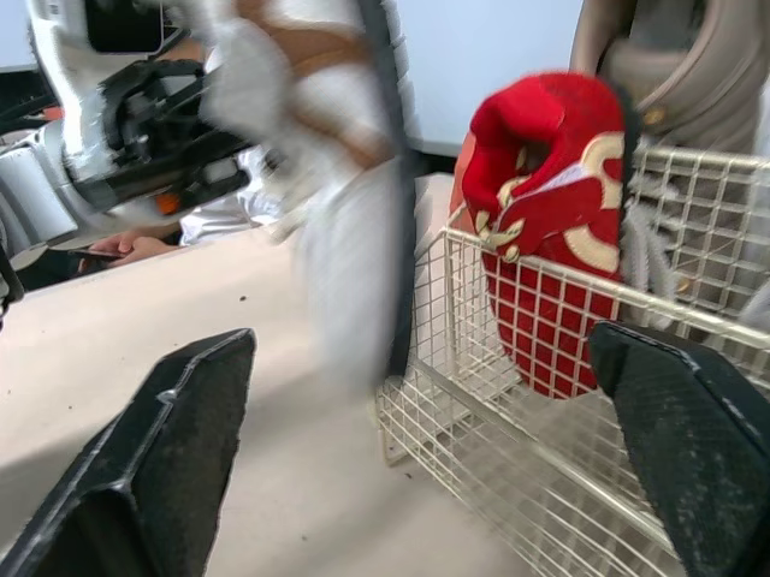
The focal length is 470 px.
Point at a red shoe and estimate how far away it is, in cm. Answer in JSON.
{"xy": [546, 230], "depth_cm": 20.4}
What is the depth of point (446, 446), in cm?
30.1
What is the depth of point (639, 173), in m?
0.238
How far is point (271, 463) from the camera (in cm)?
30.4
